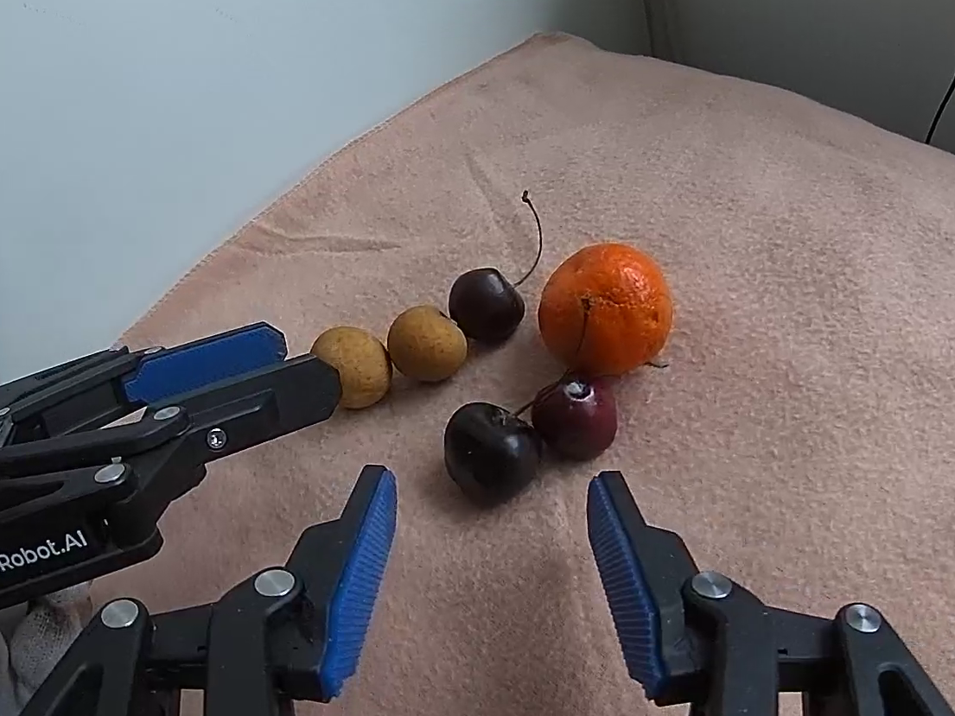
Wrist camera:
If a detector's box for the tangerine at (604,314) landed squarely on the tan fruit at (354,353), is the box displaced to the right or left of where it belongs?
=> Left
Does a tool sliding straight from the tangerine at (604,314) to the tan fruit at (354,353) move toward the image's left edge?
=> Yes
